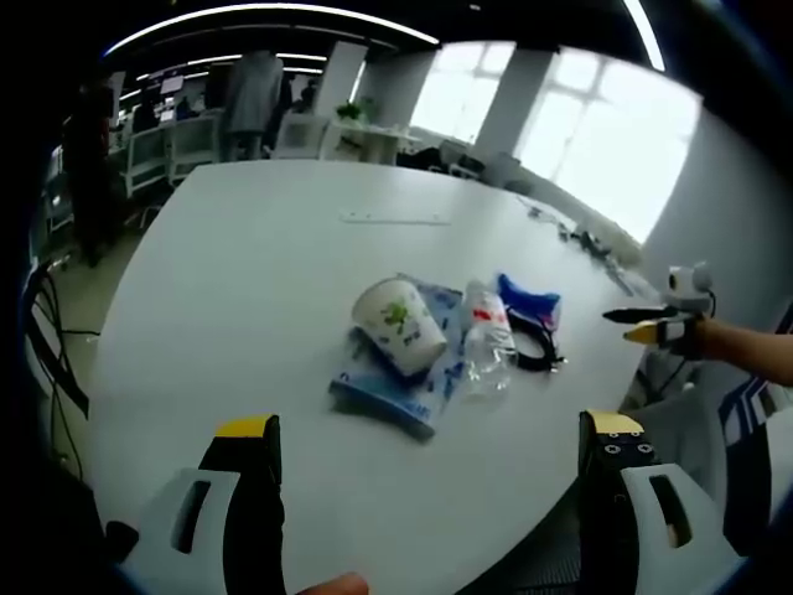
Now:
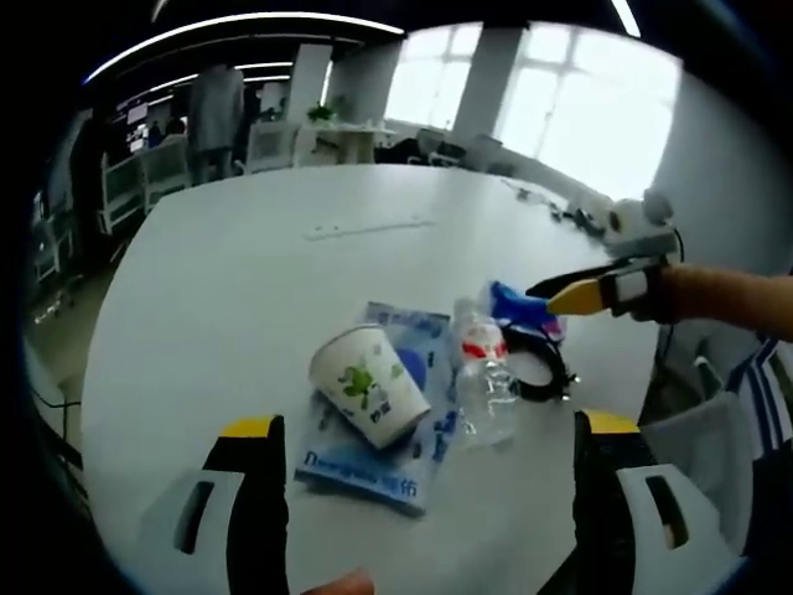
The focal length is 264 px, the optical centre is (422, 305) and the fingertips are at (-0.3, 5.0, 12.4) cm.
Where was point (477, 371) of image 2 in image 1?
[483, 335]
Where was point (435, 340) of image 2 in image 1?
[449, 310]
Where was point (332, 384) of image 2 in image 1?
[374, 317]
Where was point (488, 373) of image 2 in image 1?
[493, 332]
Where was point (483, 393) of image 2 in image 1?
[487, 355]
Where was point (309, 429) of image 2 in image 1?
[344, 357]
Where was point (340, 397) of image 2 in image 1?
[378, 327]
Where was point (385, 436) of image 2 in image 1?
[412, 362]
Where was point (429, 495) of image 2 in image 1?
[439, 422]
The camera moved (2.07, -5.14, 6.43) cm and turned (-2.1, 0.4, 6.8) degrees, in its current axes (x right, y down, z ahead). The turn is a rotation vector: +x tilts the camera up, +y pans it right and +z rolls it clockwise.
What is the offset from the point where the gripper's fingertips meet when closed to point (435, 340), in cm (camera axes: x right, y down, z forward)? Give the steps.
Match in image 1: (449, 310)
Lens distortion: small
Corrected for the turn = (449, 310) rotated by (2.1, -0.4, -6.8) degrees = (447, 297)
Parallax in y = 297 − 340 = -43 px
Pixels from centre = 297 − 305 = -8 px
Depth = (focal length × move down − pixels from centre × move ahead) ÷ parallax = (264 × (-5.14) − (-8) × 6.43) ÷ (-43) = (-1356.96 − (-51.44)) ÷ (-43) = -1305.52 ÷ (-43) = 30.4 cm
Right of the camera = (x − centre x) × depth ÷ focal length = (435 − 422) × 30.4 ÷ 264 = 1.5 cm
Down from the camera = (y − centre y) × depth ÷ focal length = (340 − 305) × 30.4 ÷ 264 = 4.0 cm
Offset = (right, down, depth) − fingertips = (1.5, 4.0, 30.4) − (-0.3, 5.0, 12.4) = (1.8, -1.0, 18.0) cm
Is that point where the fingertips would close? no
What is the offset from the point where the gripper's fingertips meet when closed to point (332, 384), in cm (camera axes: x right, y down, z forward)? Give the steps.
Match in image 1: (374, 317)
Lens distortion: too large to triangulate
Depth ≈ 17.8 cm
Right of the camera ≈ -6.5 cm
Down from the camera ≈ 5.8 cm
Offset = (right, down, depth) − fingertips = (-6.5, 5.8, 17.8) − (-0.3, 5.0, 12.4) = (-6.2, 0.8, 5.4) cm
Is that point where the fingertips would close? no
